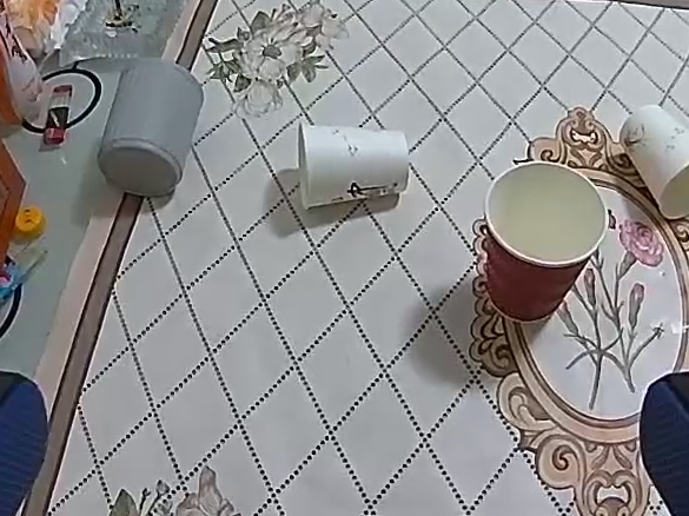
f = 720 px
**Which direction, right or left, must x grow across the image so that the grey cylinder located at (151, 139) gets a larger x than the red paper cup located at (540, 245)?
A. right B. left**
B.

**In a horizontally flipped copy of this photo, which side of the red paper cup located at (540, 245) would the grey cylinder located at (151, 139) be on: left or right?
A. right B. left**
A.

